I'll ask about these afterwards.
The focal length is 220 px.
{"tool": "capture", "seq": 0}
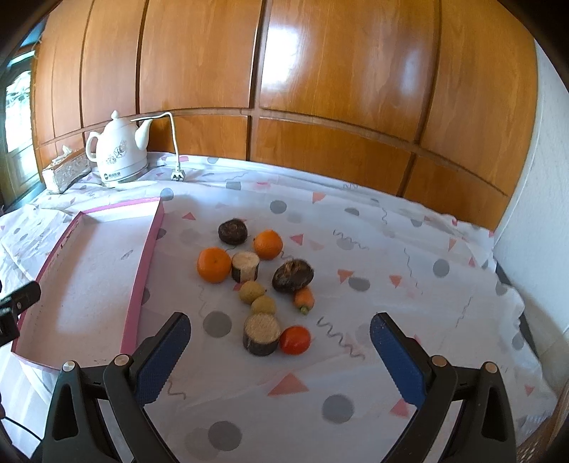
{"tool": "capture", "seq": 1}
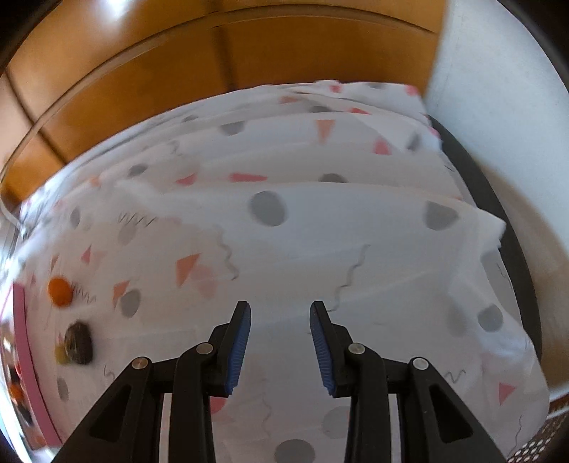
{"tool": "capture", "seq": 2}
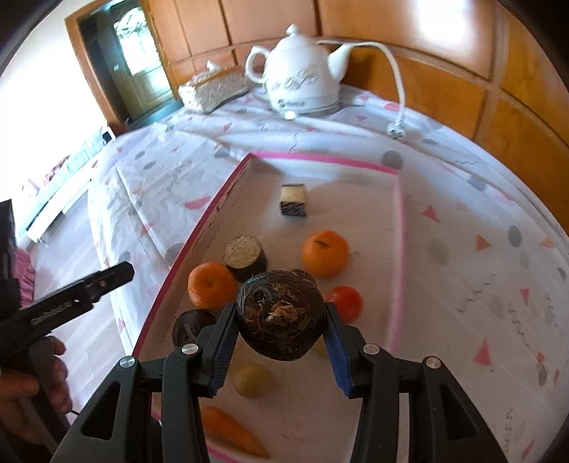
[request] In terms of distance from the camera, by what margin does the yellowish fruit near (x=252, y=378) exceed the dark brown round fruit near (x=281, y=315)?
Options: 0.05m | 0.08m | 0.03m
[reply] 0.03m
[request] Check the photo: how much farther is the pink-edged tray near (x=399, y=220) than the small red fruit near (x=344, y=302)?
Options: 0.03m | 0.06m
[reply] 0.03m
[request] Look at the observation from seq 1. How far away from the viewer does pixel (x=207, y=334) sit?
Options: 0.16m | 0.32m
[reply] 0.16m
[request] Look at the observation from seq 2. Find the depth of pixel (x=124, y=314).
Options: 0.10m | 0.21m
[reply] 0.21m
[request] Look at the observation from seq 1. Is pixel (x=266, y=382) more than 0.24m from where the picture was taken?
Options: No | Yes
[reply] No
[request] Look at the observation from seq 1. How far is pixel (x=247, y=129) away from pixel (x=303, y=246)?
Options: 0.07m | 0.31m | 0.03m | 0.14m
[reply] 0.14m
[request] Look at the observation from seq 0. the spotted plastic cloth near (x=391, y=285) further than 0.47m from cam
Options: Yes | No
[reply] No
